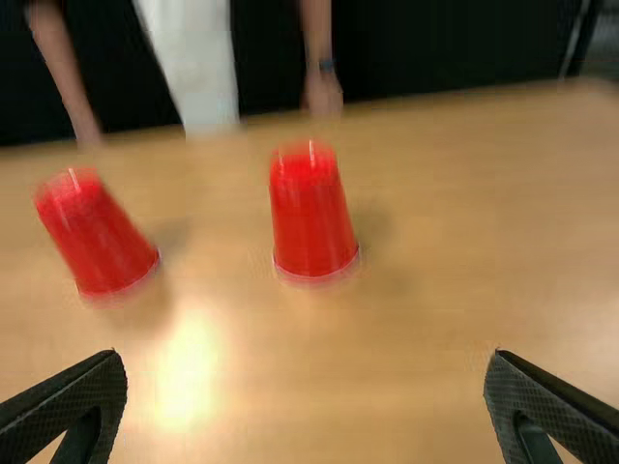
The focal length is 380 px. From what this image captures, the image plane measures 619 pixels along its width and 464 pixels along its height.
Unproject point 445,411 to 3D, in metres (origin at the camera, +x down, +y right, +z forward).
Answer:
(0.130, 0.103, 0.271)

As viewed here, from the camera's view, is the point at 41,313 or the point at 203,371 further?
the point at 41,313

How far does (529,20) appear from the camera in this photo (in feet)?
2.925

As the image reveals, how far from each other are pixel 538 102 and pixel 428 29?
1.333ft

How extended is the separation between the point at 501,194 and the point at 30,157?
30.20 inches

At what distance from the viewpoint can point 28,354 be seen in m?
0.355

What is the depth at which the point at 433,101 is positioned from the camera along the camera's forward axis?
2.044 feet

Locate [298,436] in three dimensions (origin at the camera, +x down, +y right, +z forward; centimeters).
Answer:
(14.8, -0.4, 27.2)

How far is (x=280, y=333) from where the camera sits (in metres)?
0.337

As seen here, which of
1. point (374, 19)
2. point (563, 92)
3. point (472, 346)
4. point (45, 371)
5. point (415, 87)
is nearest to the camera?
point (472, 346)

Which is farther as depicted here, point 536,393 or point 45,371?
point 45,371

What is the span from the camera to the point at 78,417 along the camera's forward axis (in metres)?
0.077

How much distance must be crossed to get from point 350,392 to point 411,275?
5.14 inches

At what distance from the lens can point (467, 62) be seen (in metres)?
0.935

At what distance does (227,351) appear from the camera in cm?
33.1

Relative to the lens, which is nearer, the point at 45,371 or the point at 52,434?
the point at 52,434

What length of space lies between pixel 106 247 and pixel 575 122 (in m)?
0.624

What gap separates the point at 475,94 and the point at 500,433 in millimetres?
649

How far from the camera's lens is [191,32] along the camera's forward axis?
2.021ft

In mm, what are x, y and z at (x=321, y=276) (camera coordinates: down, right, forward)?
(43, 18, 375)

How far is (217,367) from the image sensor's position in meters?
0.320

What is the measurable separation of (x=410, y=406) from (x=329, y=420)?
0.061 meters

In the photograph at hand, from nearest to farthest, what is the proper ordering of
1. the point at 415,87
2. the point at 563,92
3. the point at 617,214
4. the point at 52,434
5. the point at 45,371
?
the point at 52,434 → the point at 45,371 → the point at 617,214 → the point at 563,92 → the point at 415,87
